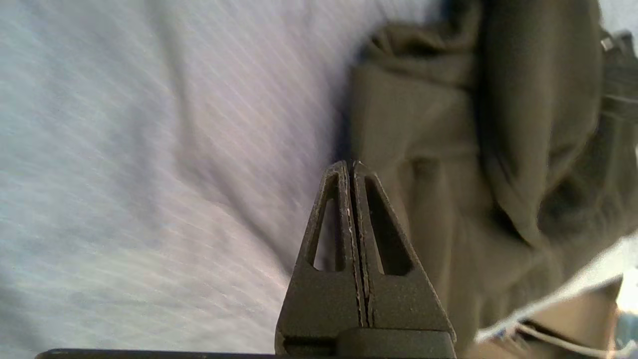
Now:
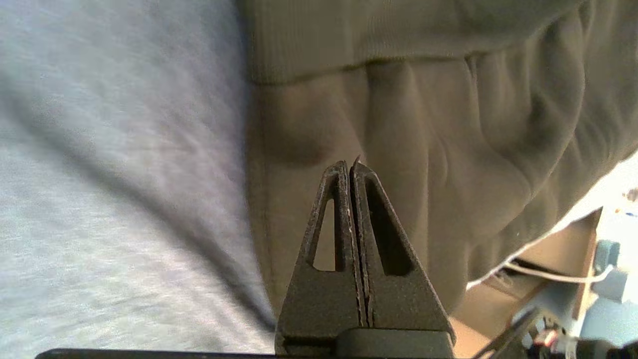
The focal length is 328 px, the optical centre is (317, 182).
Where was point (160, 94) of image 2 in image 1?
[285, 174]
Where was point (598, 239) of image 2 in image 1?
[619, 311]
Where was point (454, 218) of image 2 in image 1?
[470, 274]
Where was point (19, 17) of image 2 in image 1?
[228, 133]
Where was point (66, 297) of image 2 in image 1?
[215, 299]
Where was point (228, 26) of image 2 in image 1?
[329, 132]
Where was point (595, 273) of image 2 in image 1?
[616, 347]
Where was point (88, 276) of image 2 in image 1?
[229, 287]
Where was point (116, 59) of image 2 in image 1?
[267, 154]
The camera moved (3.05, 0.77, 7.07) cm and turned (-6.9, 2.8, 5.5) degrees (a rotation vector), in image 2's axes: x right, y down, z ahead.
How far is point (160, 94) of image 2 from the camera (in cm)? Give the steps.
Match in image 1: (285, 174)
Lens distortion: small
With the camera's turn undone = (285, 174) rotated by (6.9, -2.8, -5.5) degrees = (266, 138)
Shift in x = 266 - 160 = 106 px
Pixels from centre = 266 - 317 = -51 px
Depth = (focal length · move right - pixels from centre · move ahead) / shift = (328 · 3.05 - (-51) · 7.07) / 106 = (1000.4 - (-360.57)) / 106 = 1360.97 / 106 = 12.8 cm
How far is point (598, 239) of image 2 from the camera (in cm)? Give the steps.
Match in image 1: (619, 311)
Lens distortion: small
With the camera's turn undone = (619, 311) rotated by (6.9, -2.8, -5.5) degrees = (590, 237)
Shift in x = 590 - 598 = -8 px, too small to triangulate
Estimated depth ≈ 113.2 cm
